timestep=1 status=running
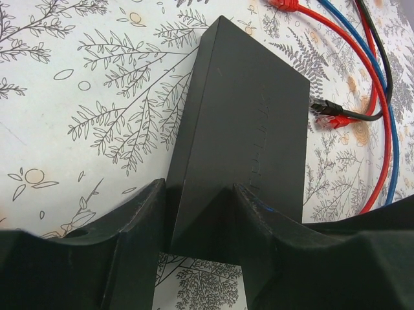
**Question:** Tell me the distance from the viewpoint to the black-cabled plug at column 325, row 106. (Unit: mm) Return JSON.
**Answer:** {"estimate_mm": 244}

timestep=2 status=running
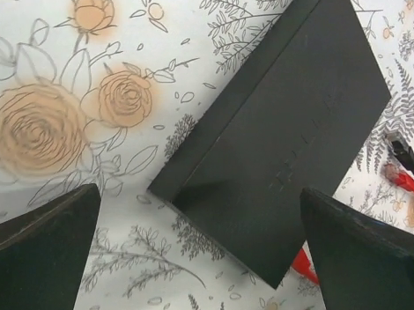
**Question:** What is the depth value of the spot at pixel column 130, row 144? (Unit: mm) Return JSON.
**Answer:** {"estimate_mm": 165}

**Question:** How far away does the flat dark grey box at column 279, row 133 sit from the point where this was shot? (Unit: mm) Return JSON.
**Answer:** {"estimate_mm": 186}

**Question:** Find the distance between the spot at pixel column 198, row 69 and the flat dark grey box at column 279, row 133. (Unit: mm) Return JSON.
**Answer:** {"estimate_mm": 55}

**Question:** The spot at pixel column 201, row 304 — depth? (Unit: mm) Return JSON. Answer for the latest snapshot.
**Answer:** {"estimate_mm": 209}

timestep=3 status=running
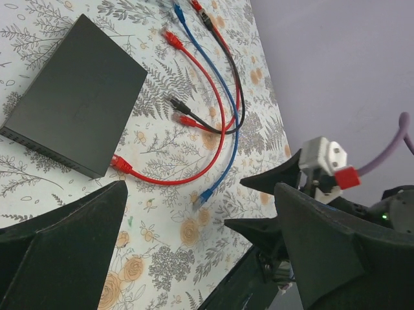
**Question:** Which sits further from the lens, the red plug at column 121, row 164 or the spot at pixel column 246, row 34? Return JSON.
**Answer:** {"estimate": "spot at pixel column 246, row 34"}

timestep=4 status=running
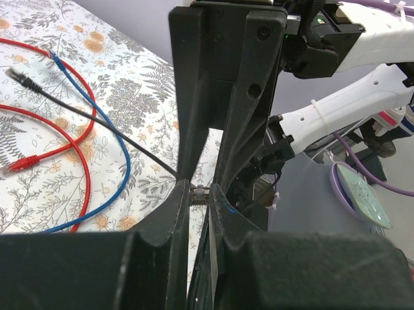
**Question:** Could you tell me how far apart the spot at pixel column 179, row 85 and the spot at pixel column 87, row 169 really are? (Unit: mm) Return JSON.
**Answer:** {"estimate_mm": 257}

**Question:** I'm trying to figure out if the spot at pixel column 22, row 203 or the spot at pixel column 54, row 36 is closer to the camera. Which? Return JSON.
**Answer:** {"estimate": "spot at pixel column 22, row 203"}

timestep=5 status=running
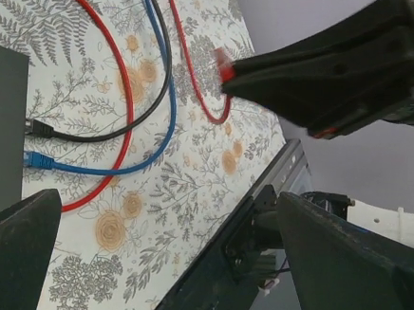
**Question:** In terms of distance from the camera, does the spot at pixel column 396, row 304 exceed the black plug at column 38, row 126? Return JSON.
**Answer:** {"estimate": false}

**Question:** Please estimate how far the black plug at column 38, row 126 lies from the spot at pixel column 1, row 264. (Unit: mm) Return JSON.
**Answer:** {"estimate_mm": 242}

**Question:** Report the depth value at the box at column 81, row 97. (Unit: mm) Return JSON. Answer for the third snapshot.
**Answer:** {"estimate_mm": 265}

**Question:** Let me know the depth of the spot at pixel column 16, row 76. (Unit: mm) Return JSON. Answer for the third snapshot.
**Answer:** {"estimate_mm": 245}

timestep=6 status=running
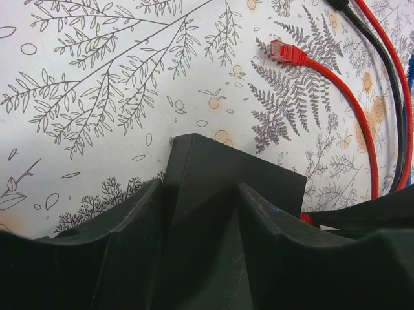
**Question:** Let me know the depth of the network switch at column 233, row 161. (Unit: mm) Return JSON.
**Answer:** {"estimate_mm": 150}

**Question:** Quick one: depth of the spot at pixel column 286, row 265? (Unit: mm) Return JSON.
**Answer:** {"estimate_mm": 62}

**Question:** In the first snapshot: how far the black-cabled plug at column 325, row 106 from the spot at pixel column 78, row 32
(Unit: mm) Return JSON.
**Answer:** {"estimate_mm": 216}

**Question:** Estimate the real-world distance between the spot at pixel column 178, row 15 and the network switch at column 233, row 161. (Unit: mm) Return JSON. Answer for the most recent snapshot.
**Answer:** {"estimate_mm": 101}

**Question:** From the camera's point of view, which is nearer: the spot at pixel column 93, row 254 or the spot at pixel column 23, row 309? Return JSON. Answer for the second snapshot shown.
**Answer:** {"estimate": "spot at pixel column 23, row 309"}

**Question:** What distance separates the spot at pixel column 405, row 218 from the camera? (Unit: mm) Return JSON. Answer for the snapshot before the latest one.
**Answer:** {"estimate_mm": 505}

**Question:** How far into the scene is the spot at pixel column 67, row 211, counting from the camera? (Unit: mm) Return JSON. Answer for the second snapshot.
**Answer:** {"estimate_mm": 117}

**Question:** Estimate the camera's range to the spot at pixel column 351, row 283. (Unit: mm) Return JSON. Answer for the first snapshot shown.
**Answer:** {"estimate_mm": 39}

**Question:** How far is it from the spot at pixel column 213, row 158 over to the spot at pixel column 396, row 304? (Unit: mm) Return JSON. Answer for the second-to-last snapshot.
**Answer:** {"estimate_mm": 486}

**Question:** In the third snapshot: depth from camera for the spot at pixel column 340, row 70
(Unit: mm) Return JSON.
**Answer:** {"estimate_mm": 672}

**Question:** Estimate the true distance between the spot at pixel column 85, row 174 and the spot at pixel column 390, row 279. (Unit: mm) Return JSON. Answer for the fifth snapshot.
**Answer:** {"estimate_mm": 313}

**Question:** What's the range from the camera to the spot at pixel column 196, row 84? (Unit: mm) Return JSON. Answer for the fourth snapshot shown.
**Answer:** {"estimate_mm": 164}

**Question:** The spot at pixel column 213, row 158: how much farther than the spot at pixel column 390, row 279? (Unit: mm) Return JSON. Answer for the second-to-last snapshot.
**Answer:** {"estimate_mm": 483}

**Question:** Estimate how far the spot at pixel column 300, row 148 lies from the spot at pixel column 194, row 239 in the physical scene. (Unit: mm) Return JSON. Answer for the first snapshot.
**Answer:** {"estimate_mm": 111}

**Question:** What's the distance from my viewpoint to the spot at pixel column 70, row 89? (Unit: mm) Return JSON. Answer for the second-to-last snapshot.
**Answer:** {"estimate_mm": 364}

